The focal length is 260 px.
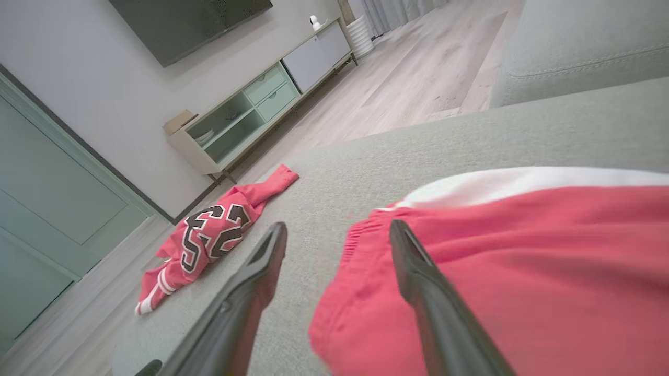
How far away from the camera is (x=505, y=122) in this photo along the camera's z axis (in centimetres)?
24.1

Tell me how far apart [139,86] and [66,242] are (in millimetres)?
1734

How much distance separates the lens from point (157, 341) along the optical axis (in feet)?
0.98

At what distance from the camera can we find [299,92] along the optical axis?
2.25 m

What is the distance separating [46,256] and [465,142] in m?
3.42

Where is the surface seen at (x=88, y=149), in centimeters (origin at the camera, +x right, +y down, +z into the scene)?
(-154.9, -37.8, 156.6)

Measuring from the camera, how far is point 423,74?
154.4cm

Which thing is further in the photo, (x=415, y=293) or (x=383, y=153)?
(x=383, y=153)

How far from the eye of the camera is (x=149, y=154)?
1814 mm

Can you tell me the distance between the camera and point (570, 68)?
32.9cm

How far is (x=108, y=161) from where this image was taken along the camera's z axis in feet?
5.43

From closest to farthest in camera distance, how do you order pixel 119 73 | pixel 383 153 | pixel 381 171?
pixel 381 171 < pixel 383 153 < pixel 119 73

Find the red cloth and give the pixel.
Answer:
(522, 251)

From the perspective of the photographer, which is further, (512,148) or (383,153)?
(383,153)

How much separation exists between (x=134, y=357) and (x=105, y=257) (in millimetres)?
3032

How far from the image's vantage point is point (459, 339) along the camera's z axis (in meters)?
0.06

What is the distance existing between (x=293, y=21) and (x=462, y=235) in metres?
3.12

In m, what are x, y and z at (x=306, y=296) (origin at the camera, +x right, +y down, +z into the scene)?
(-0.023, 0.071, 0.207)
